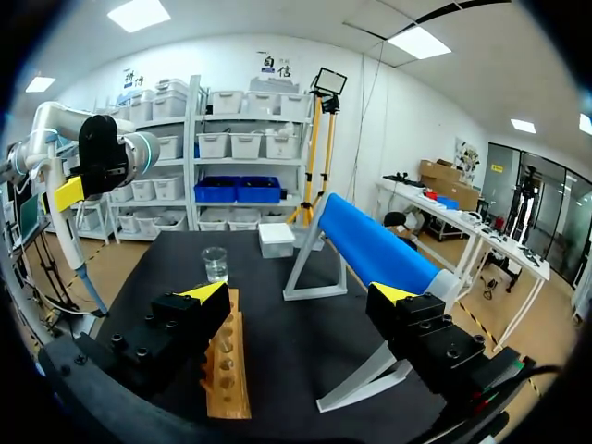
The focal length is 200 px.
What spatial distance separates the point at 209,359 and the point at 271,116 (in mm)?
1813

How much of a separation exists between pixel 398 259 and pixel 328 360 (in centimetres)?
25.9

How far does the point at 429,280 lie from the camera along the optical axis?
134 mm

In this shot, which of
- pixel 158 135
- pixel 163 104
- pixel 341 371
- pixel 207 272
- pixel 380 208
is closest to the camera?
pixel 341 371

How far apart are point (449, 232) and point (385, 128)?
1.978 m

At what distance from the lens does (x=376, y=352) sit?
153 mm

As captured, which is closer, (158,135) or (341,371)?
(341,371)

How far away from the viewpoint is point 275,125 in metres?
2.007

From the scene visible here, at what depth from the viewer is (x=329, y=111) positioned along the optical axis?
71.64 inches

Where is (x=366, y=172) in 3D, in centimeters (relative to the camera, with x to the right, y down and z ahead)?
(95.9, -62.9, 265.3)

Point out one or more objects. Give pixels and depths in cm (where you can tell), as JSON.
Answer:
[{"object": "blue stand", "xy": [375, 245], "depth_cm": 21.8}, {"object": "rack", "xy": [227, 365], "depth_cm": 19.5}, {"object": "glass beaker", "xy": [215, 264]}, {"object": "white box", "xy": [276, 240], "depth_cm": 60.4}]

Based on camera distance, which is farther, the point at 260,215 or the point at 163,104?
the point at 260,215

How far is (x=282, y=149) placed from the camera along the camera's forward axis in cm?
172.0

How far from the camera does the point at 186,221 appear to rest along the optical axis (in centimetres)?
187.8

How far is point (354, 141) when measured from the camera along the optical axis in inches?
95.58

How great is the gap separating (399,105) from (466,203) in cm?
190.3

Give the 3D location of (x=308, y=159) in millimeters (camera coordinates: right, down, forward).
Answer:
(79, -531, 1783)

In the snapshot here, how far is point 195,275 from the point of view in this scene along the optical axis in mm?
484
